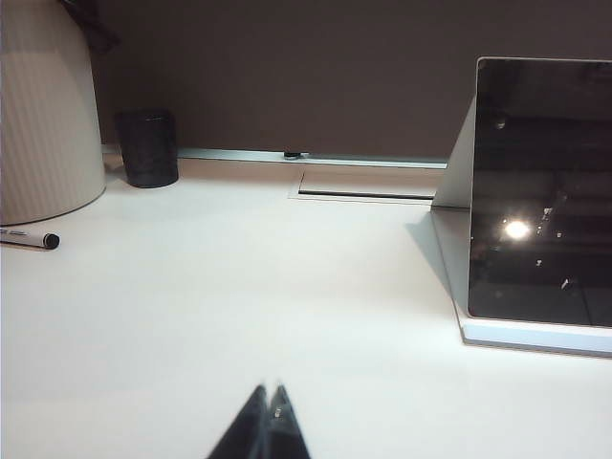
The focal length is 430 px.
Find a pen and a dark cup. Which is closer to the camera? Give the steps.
Pen: pixel (32, 241), depth ≈ 47.1 cm
Dark cup: pixel (148, 147), depth ≈ 61.5 cm
Compare the depths: 47.1 < 61.5
Answer: pen
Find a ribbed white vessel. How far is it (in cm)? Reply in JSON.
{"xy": [42, 106], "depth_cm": 48.3}
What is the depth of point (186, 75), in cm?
68.5
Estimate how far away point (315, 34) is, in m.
0.639
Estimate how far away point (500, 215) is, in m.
0.383
